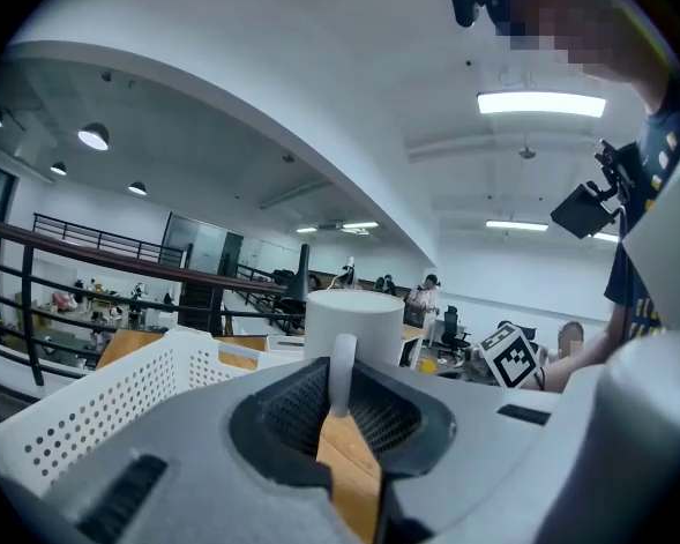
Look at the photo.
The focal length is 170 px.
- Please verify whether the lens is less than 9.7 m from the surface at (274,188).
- Yes
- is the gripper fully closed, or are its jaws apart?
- its jaws are apart, with a gap between the two dark pads.
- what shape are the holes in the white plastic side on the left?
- they're small and round.
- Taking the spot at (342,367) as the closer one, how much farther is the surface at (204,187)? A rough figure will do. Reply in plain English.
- Something like 4.0 m.
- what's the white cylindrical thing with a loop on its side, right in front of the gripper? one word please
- mug
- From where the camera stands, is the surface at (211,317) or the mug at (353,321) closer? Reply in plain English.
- I'd say the mug at (353,321).
